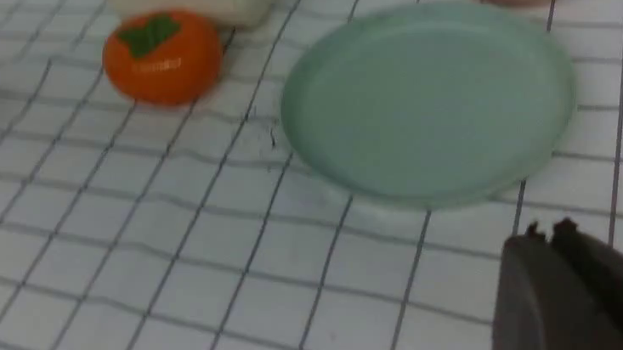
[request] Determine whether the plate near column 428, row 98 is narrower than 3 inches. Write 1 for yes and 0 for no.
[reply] 0
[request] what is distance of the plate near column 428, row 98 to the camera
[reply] 51.3 centimetres
